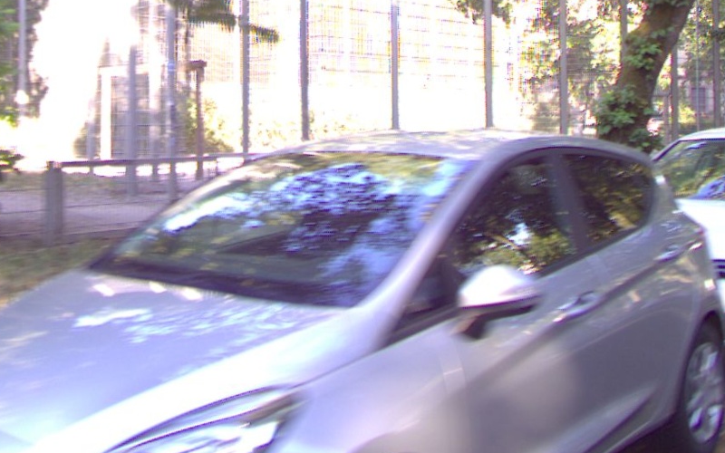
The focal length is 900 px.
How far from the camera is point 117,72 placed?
12.9m

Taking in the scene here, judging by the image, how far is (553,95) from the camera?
1681 centimetres

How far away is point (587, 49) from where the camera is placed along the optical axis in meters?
17.7

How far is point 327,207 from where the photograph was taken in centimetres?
444

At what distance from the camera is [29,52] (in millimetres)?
21037

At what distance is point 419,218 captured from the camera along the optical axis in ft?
16.7

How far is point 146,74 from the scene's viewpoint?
12487 mm

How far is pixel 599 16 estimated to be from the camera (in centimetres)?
1806
